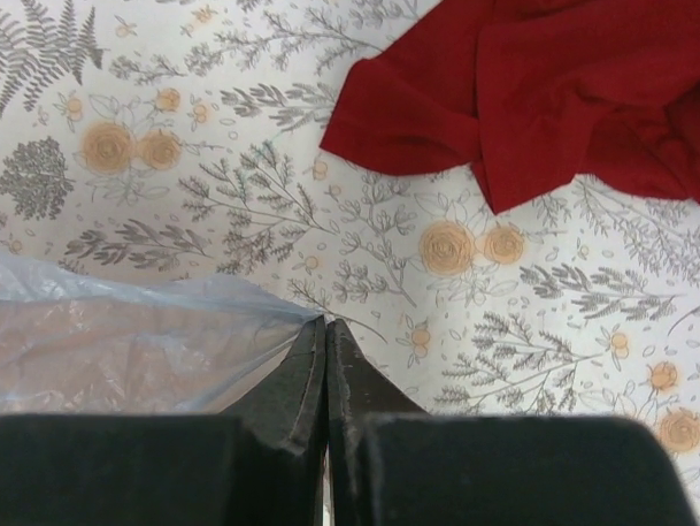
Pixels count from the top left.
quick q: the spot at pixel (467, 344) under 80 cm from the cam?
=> Yes
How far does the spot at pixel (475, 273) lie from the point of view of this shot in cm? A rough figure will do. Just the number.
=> 36
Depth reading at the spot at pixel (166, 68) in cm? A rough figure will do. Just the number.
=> 37
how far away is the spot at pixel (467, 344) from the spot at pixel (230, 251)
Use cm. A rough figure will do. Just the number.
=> 18
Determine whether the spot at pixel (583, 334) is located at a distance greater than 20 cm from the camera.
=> Yes
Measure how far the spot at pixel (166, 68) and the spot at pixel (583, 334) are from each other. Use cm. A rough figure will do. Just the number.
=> 36
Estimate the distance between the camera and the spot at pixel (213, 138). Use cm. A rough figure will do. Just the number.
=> 36
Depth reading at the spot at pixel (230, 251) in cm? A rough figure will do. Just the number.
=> 36
